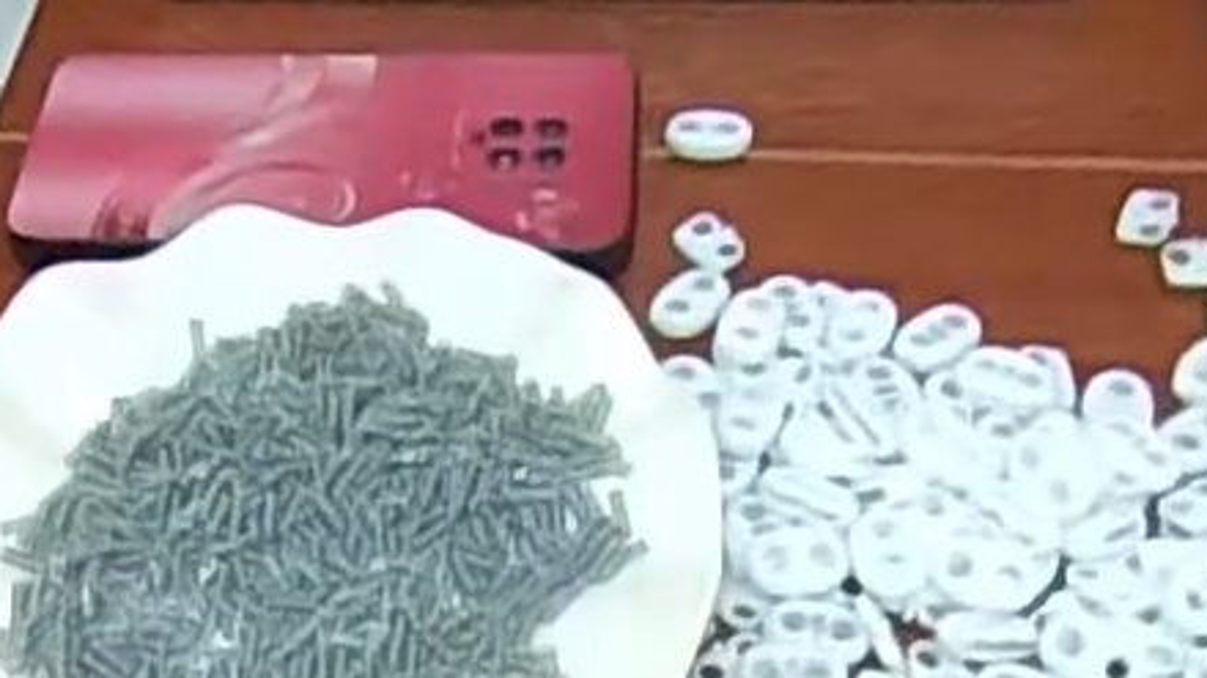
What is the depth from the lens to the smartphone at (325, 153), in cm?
47.4
